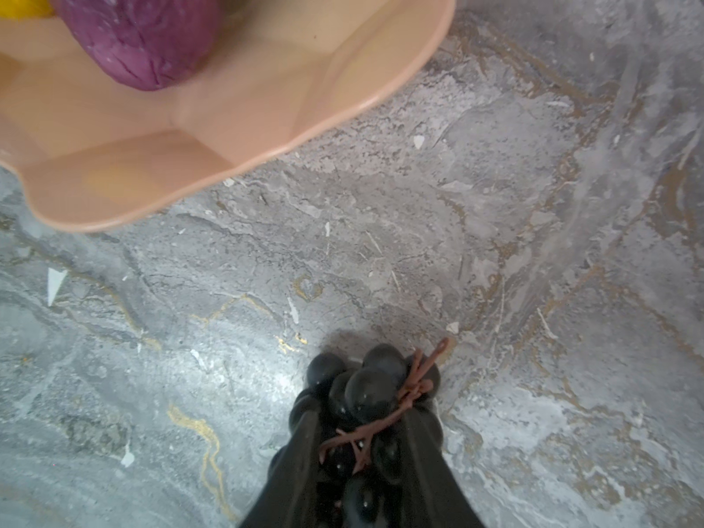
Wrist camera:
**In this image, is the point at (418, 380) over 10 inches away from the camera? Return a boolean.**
false

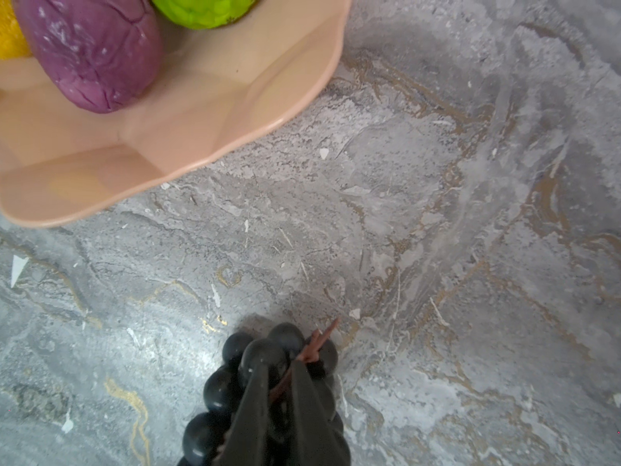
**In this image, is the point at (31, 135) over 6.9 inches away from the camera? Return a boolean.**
false

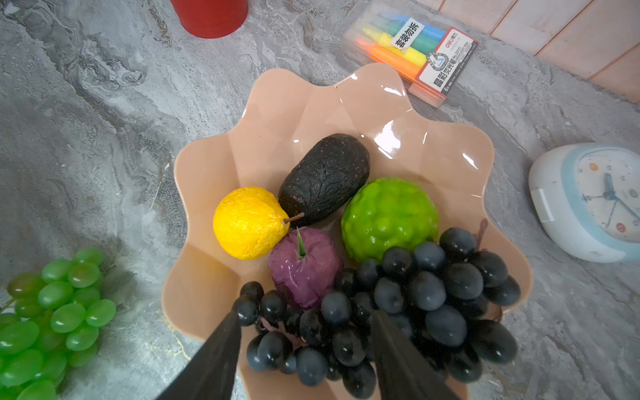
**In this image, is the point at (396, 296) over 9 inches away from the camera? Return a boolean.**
false

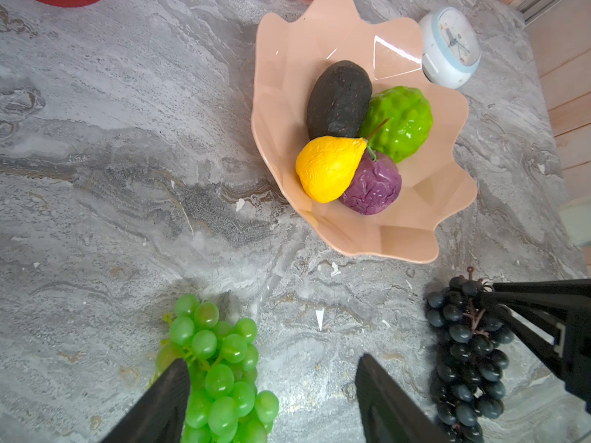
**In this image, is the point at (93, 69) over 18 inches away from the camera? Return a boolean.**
false

